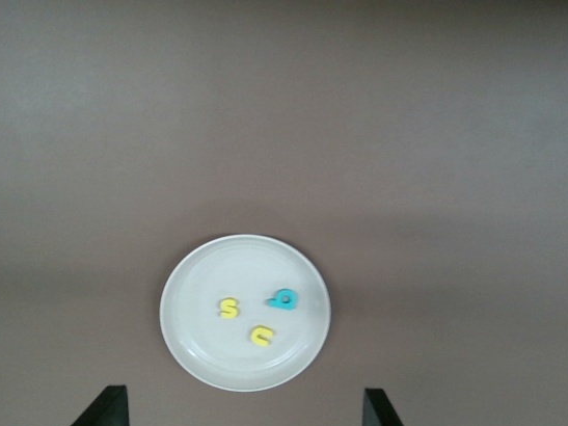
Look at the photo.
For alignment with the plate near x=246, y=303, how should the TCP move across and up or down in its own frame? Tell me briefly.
Move 2.1 centimetres left and 4.2 centimetres down.
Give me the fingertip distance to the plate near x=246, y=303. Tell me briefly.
Estimated at 32.6 centimetres.
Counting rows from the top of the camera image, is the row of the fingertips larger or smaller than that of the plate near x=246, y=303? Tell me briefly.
The row number is larger for the fingertips.
